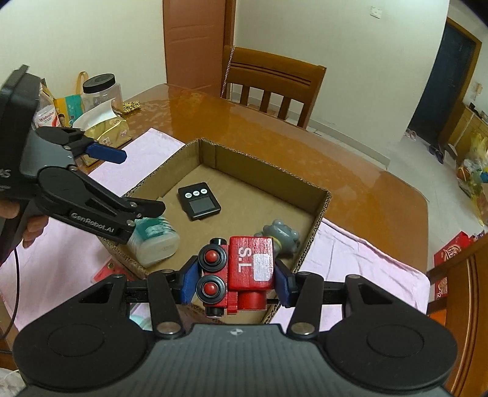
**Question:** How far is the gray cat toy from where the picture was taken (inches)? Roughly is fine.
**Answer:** 12 inches

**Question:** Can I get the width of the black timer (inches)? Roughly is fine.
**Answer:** 2 inches

